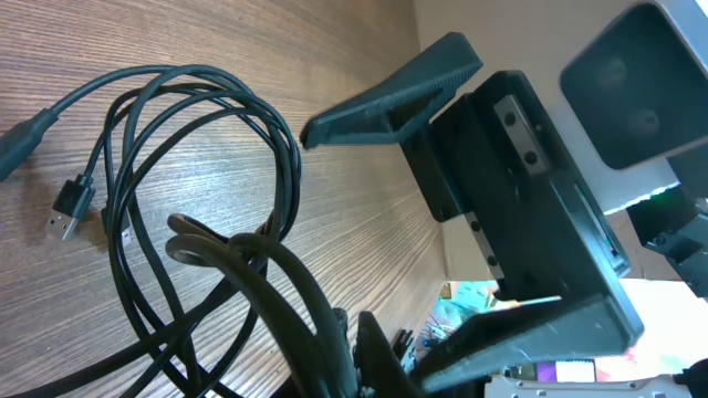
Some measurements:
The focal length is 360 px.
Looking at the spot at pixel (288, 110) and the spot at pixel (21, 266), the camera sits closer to the spot at pixel (21, 266).
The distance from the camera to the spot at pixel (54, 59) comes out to 194 mm.
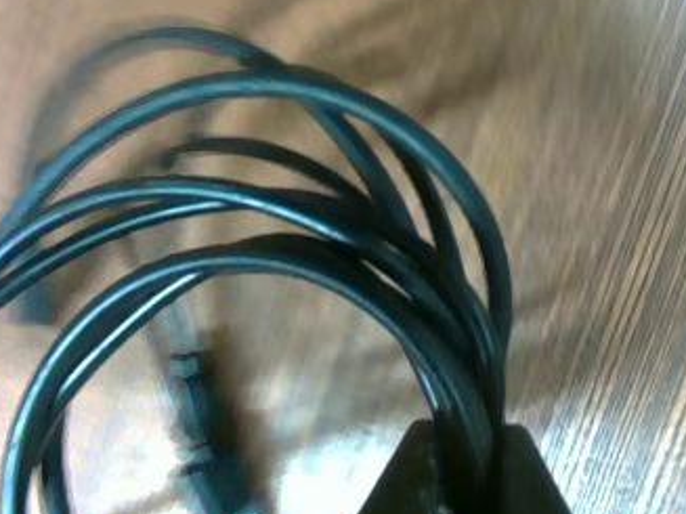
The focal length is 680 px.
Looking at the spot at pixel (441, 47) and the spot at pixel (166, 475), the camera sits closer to the spot at pixel (441, 47).
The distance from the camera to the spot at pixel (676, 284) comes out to 144 mm.
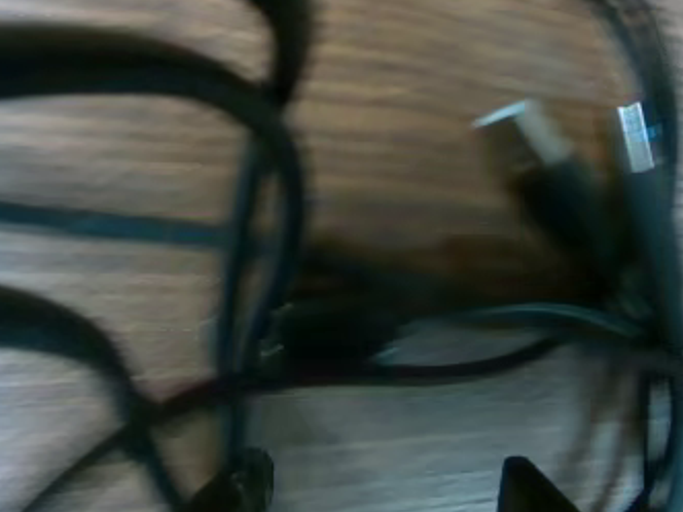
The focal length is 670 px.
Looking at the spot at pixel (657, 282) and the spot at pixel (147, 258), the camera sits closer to the spot at pixel (147, 258).
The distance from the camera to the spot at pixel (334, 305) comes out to 118 mm.
